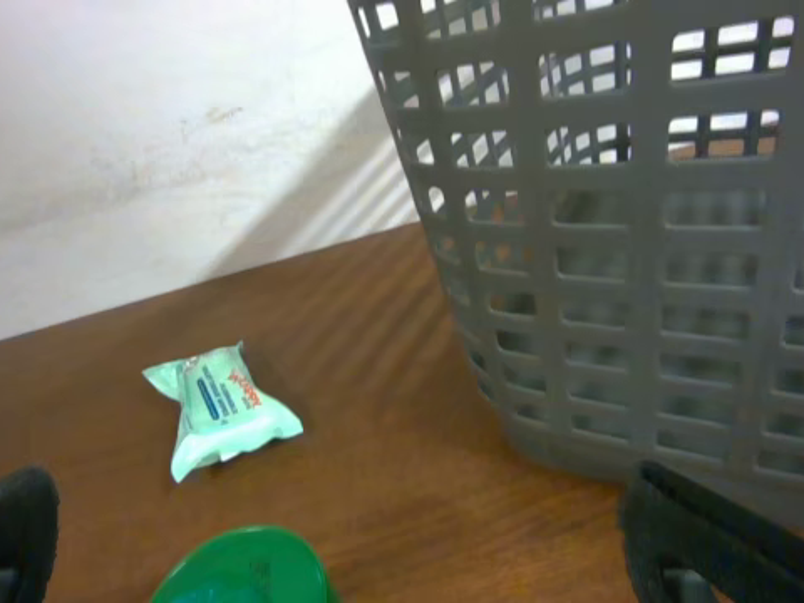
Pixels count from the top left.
### Flicking between left and right images of a stereo camera here, which would appear to jump more: the green-lidded jar or the wipes packet at <231, 419>?
the green-lidded jar

### If the robot grabbed at the view's centre and missed the green-lidded jar, which way should the next attempt move, left or right?
left

### Would the green-lidded jar mostly fit inside a crop of the image's left half?
yes

### A curtain is raised over the photo from its bottom edge. Which of the wipes packet at <231, 419> or the green-lidded jar gets covered first?
the green-lidded jar

### Between the wipes packet at <231, 419> and the image centre, which has the larger pixel x-coordinate, the object or the centre?
the centre

### Treated as a south-up map, would the green-lidded jar lie to the north of the wipes packet at <231, 419>?
yes

